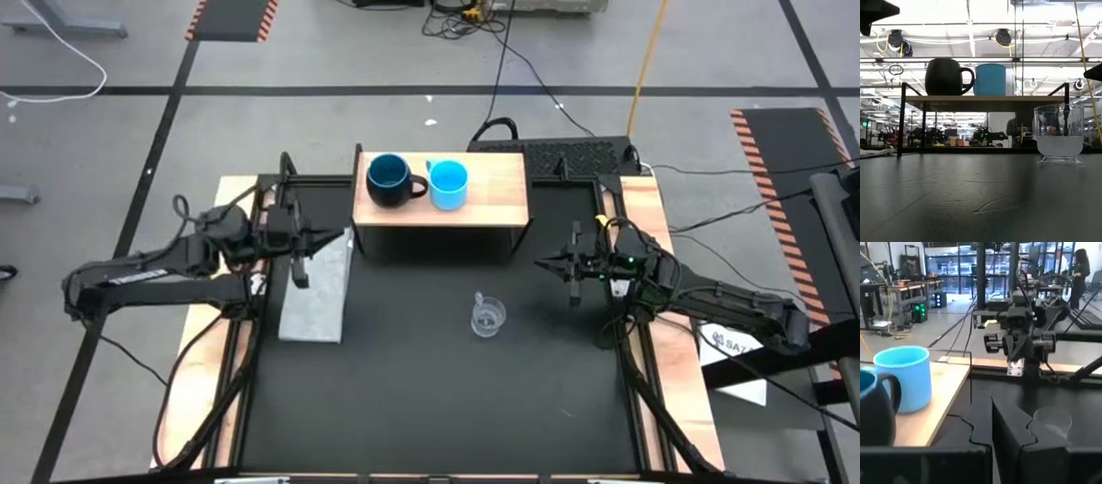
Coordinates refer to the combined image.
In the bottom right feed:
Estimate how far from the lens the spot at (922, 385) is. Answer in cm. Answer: It's 34.3 cm away.
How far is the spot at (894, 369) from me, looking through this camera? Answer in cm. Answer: Around 30.5 cm.
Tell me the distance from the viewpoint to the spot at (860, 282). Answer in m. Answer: The depth is 4.191 m.
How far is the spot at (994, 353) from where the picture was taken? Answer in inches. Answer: Maybe 24.1 in.
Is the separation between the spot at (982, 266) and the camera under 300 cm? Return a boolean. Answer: True
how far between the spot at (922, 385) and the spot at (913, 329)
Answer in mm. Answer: Around 4034 mm, point to point.
